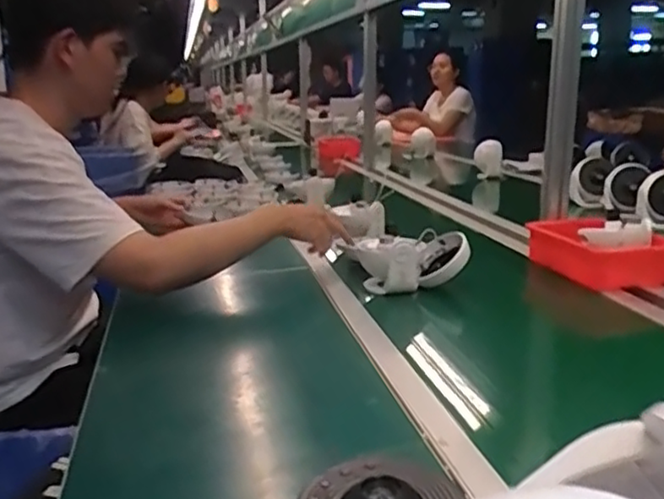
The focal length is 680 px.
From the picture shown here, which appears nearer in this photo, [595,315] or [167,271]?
[167,271]

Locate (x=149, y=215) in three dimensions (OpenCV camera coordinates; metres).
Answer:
(-0.426, -0.080, 1.583)

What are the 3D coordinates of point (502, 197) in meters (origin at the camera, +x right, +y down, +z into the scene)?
(0.620, -0.189, 2.465)

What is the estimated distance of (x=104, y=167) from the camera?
2244 millimetres

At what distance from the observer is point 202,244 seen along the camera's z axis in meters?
1.07

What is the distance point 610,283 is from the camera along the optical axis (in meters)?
1.17

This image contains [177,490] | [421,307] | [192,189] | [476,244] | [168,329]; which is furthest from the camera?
[192,189]

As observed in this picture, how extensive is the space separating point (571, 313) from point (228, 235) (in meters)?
0.63

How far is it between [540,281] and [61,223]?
82.6 cm

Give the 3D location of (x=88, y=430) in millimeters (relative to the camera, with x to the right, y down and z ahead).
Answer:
(-249, 185, 690)

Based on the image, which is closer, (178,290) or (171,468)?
(171,468)

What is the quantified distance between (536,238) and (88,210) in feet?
2.58

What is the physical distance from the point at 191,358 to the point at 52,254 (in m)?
0.36

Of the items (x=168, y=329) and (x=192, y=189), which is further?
(x=192, y=189)

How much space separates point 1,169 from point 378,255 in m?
0.62

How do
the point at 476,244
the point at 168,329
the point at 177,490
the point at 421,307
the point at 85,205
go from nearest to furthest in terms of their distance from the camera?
the point at 177,490 → the point at 168,329 → the point at 85,205 → the point at 421,307 → the point at 476,244

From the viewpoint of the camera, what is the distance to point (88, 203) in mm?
1043

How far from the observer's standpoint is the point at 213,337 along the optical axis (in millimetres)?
939

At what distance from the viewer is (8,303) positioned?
1098 millimetres

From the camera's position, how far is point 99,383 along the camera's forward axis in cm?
80.2

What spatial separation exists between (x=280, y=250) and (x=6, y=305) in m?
0.46

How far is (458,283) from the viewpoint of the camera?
1285mm

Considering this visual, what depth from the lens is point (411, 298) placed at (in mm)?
1167
